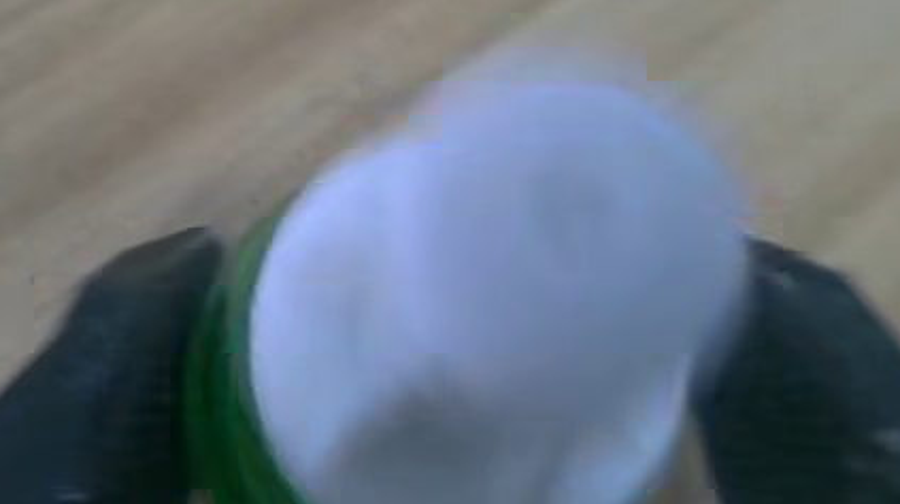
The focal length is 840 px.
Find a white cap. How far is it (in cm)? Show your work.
Position in the image: (494, 294)
Endpoints: (286, 216), (684, 406)
Size in pixels = √((684 - 286)² + (406 - 216)²) = 441 px
Physical size ≈ 3.9 cm
Distance from the camera = focal length × physical size / size in pixels = 840 × 3.9 / 441 = 7.4 cm
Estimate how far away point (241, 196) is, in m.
0.116
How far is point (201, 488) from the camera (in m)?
0.079
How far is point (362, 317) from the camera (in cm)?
7.4
